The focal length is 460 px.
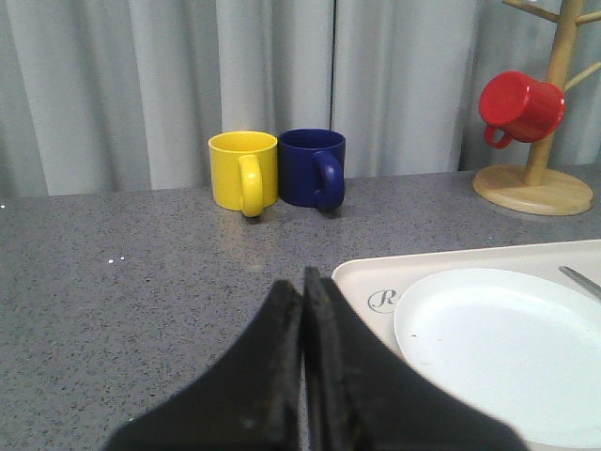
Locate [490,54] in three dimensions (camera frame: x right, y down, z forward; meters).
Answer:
(0.268, -0.213, 0.657)

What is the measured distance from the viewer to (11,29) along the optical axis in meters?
0.547

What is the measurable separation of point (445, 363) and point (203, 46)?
0.484 metres

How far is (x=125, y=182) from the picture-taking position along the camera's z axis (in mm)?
681

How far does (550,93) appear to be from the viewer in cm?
52.8

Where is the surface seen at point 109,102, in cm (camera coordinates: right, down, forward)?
(-26.2, -13.9, 63.2)

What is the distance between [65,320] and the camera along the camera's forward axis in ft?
1.311

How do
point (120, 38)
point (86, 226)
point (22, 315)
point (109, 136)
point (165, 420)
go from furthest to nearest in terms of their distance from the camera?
point (109, 136)
point (120, 38)
point (86, 226)
point (22, 315)
point (165, 420)

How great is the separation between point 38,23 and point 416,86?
0.484m

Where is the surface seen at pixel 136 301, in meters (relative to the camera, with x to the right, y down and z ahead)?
(-0.151, 0.088, 0.423)

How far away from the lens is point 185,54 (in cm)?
60.2

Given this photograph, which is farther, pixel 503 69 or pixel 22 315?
pixel 503 69

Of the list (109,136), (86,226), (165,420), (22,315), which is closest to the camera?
(165,420)

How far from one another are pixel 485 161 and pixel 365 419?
28.38 inches

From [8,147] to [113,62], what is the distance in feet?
0.618

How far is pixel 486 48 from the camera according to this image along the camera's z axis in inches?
25.69

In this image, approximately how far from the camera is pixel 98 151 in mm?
634

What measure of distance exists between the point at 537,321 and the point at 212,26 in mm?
501

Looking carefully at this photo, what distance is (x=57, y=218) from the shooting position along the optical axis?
22.69 inches

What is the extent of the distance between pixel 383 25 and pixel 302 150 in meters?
0.205

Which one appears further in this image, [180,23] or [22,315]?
[180,23]

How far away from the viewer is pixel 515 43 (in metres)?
0.648

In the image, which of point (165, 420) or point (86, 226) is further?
point (86, 226)
